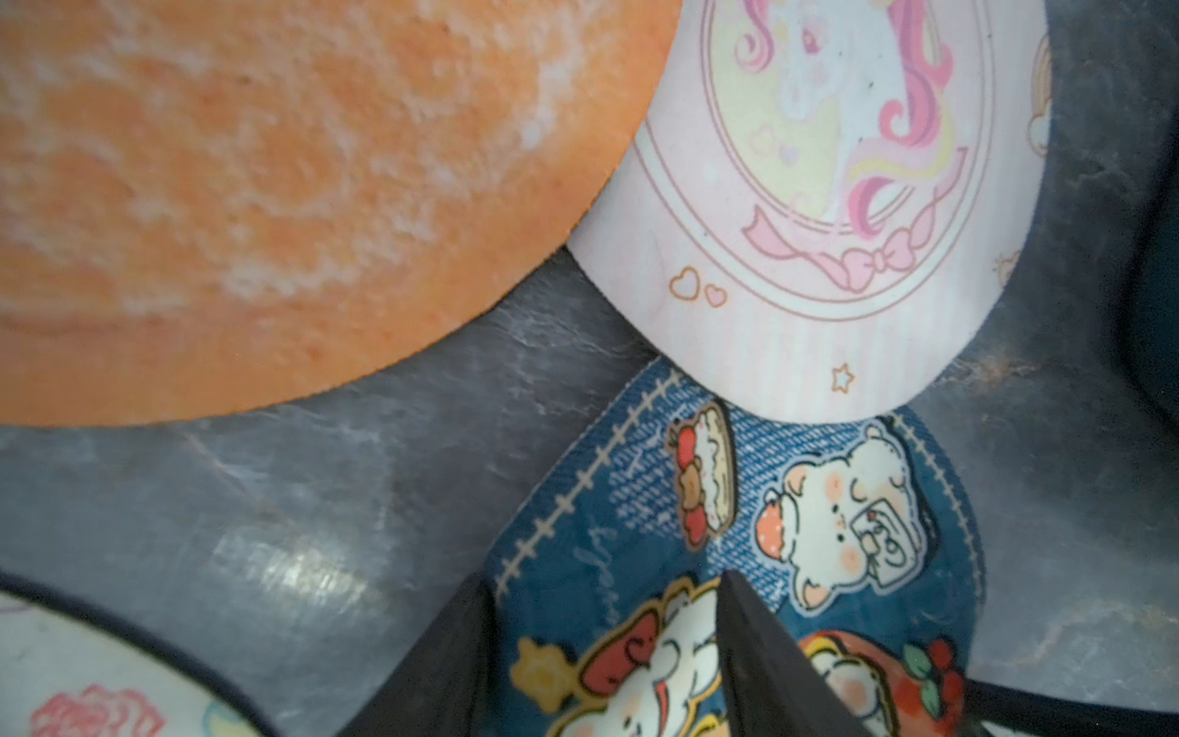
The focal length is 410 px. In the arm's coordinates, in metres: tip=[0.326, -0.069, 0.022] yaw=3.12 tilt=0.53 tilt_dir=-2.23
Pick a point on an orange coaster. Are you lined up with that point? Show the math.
Orange coaster: pixel (288, 180)
Going straight down, the gripper lands at: (593, 596)
Offset right in the picture: about -0.058 m
Offset up in the picture: about 0.084 m
Picture right, in the arm's axes = (cos(yaw), sin(yaw)) = (cos(3.12), sin(3.12)) = (-1.000, 0.022)
Picture up, in the arm's axes = (-sin(yaw), cos(yaw)) = (-0.022, -1.000)
Move = offset right * picture right + offset up * picture up = -0.058 * (-1.000, 0.022) + 0.084 * (-0.022, -1.000) = (0.056, -0.085) m
Goal = tip + move = (0.326, -0.069) + (0.056, -0.085) = (0.382, -0.154) m
Length of the move = sqrt(0.056^2 + (-0.085)^2) = 0.102 m
Lined up (within 0.02 m)? 0.102 >= 0.02, so no
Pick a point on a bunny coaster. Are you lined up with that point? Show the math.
Bunny coaster: pixel (689, 489)
Going straight down, the gripper lands at: (593, 596)
Offset right in the picture: about 0.023 m
Offset up in the picture: about 0.022 m
Picture right, in the arm's axes = (cos(yaw), sin(yaw)) = (cos(3.12), sin(3.12)) = (-1.000, 0.022)
Picture up, in the arm's axes = (-sin(yaw), cos(yaw)) = (-0.022, -1.000)
Move = offset right * picture right + offset up * picture up = 0.023 * (-1.000, 0.022) + 0.022 * (-0.022, -1.000) = (-0.023, -0.021) m
Goal = tip + move = (0.326, -0.069) + (-0.023, -0.021) = (0.303, -0.090) m
Length of the move = sqrt((-0.023)^2 + (-0.021)^2) = 0.031 m
Lined up (within 0.02 m)? 0.031 >= 0.02, so no
